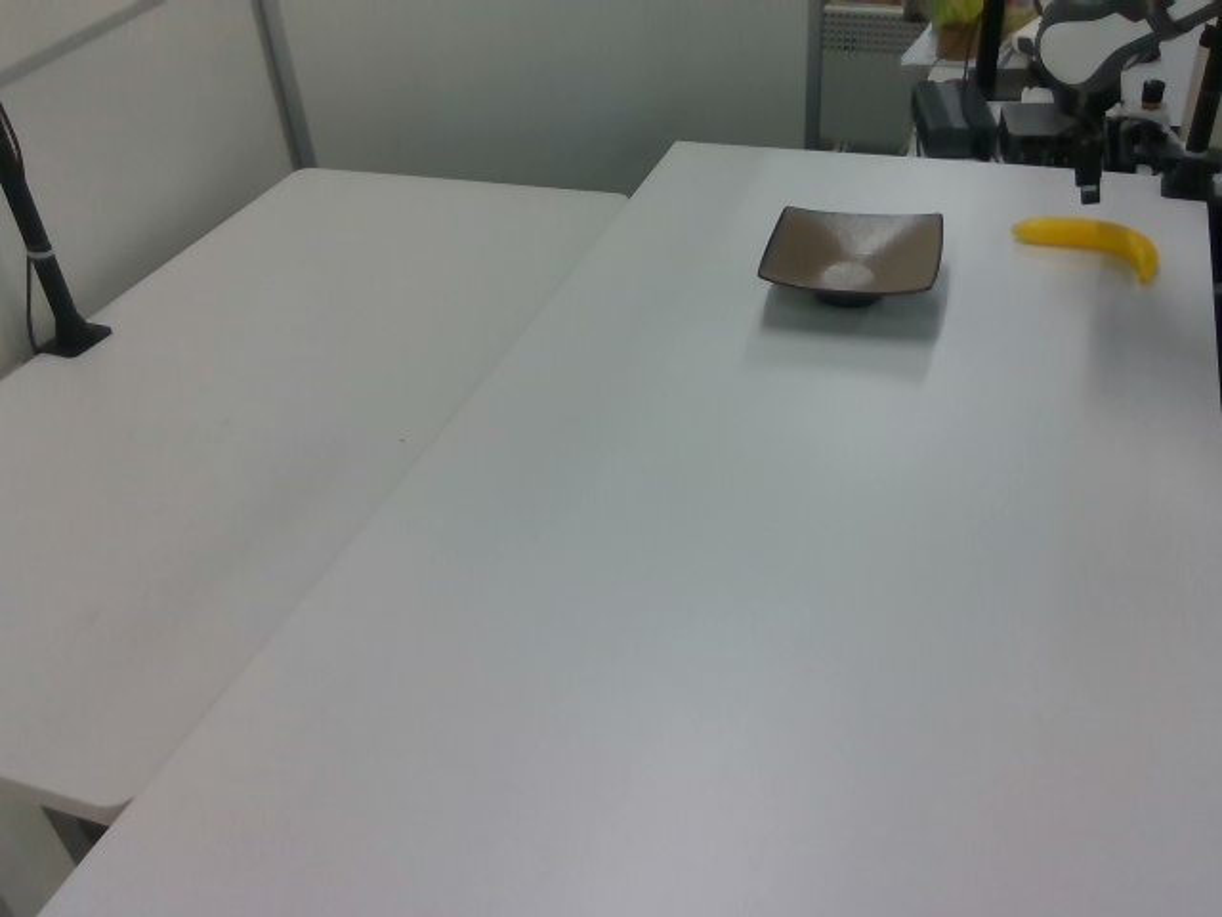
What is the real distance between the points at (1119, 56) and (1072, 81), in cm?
6.0
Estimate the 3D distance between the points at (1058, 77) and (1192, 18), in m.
0.158
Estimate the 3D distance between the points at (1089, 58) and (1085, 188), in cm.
27.6
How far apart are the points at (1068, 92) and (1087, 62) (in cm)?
18.8
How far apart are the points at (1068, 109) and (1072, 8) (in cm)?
22.2
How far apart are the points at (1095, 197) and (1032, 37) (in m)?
0.209
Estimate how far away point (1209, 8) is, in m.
1.044
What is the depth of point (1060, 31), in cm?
116.9
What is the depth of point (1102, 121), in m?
1.377
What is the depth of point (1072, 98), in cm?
134.6
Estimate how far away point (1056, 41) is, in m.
1.175
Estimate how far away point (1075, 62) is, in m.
1.172
